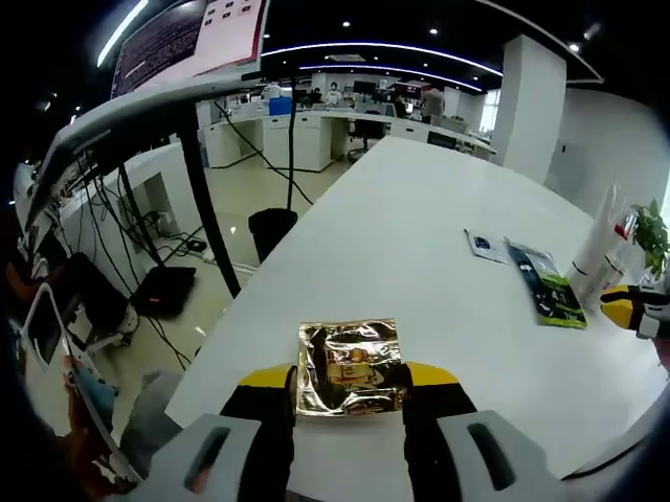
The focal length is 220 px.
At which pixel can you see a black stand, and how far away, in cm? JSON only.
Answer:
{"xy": [199, 188], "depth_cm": 35.1}

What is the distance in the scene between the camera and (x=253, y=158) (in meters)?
3.031

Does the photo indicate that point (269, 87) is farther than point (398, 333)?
Yes

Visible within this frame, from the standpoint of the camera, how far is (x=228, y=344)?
0.461ft

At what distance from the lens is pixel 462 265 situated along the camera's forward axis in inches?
8.74

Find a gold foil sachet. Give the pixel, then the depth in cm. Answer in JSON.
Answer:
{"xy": [349, 368], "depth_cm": 11.0}

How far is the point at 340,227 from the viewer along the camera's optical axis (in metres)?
0.261

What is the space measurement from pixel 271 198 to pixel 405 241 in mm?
1937

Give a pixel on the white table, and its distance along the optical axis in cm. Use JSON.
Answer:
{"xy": [419, 208], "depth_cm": 31.5}

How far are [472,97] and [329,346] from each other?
5.930 metres

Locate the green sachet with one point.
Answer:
(550, 292)

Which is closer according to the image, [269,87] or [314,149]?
[314,149]

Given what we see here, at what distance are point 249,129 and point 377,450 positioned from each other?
355.9 cm

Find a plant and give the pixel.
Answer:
[651, 230]

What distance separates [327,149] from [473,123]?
394.1 cm

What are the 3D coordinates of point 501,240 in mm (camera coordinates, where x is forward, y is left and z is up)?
(271, -236, 37)

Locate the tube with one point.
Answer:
(599, 234)

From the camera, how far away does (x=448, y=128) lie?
2.509 metres

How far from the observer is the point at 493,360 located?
5.39 inches

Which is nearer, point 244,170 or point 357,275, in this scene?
point 357,275

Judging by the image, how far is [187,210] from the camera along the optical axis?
54.02 inches

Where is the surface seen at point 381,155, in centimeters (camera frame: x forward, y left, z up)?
(56.1, -10.2, 30.5)

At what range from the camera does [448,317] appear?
170 mm
